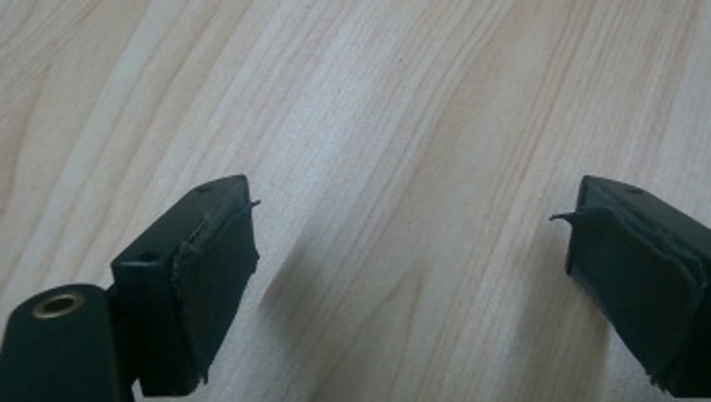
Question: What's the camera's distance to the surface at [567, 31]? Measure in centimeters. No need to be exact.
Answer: 13 cm.

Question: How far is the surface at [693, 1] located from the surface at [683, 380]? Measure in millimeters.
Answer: 113 mm.

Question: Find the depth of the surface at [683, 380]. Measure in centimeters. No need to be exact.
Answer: 6 cm.

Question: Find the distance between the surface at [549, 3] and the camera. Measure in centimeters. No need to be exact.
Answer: 13 cm.

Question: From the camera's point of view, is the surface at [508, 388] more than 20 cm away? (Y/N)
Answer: N.

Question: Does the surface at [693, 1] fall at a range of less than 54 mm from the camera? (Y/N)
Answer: N.

